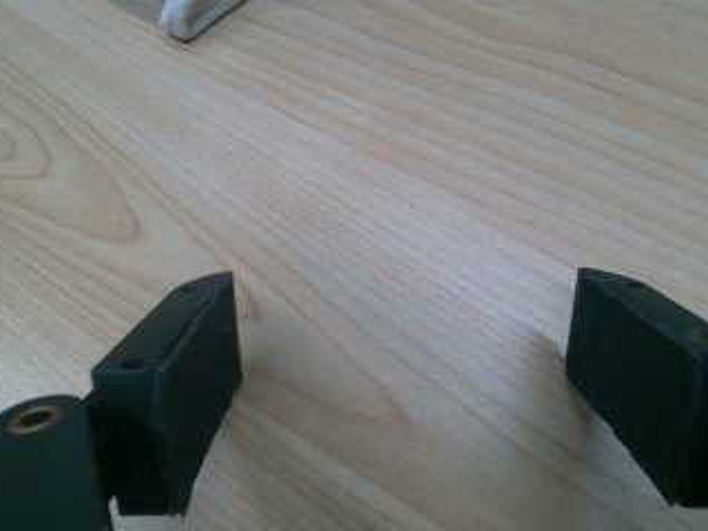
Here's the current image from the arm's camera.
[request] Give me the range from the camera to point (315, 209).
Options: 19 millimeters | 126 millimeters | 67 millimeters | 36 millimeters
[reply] 126 millimeters
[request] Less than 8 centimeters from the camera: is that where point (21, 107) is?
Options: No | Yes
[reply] No
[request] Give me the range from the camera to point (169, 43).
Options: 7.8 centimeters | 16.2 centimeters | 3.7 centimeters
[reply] 16.2 centimeters
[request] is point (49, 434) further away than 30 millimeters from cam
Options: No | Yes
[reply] Yes
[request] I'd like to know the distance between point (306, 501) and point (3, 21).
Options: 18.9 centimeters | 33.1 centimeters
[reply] 18.9 centimeters
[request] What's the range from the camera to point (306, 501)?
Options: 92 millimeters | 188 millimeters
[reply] 92 millimeters
